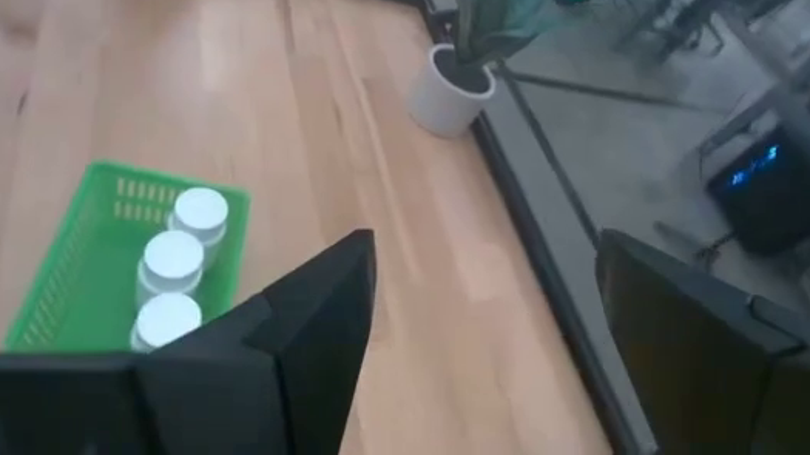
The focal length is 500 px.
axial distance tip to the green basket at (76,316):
19.0cm
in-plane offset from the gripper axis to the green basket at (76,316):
Left: 25.4cm, down: 15.4cm
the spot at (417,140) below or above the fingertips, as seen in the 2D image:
Above
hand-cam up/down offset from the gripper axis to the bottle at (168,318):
Down: 13.3cm
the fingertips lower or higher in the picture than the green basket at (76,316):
Higher
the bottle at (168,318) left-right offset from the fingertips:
Left: 17.1cm
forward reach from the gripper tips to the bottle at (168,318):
16.0cm
